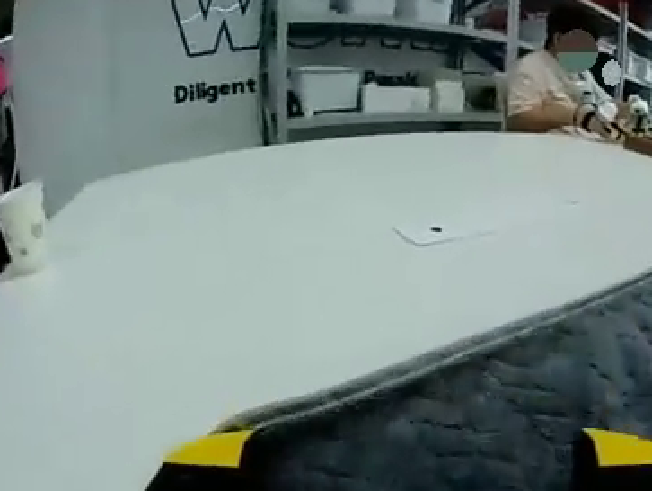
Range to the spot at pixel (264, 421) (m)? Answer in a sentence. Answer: The depth of the spot at pixel (264, 421) is 0.14m.
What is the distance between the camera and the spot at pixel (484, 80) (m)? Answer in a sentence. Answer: The z-distance from the camera to the spot at pixel (484, 80) is 2.50m.
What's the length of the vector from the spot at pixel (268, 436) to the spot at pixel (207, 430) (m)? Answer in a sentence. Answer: Measured in 3D, the distance from the spot at pixel (268, 436) to the spot at pixel (207, 430) is 0.04m.
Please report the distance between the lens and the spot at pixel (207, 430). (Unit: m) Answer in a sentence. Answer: The z-distance from the camera to the spot at pixel (207, 430) is 0.15m.
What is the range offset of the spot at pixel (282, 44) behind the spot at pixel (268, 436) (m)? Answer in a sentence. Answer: Compared with the spot at pixel (268, 436), the spot at pixel (282, 44) is farther from the lens by 1.56m.
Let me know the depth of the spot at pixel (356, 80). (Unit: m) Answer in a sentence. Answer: The distance from the camera to the spot at pixel (356, 80) is 2.15m.
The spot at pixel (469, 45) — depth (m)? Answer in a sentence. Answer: In this image, the depth of the spot at pixel (469, 45) is roughly 2.58m.
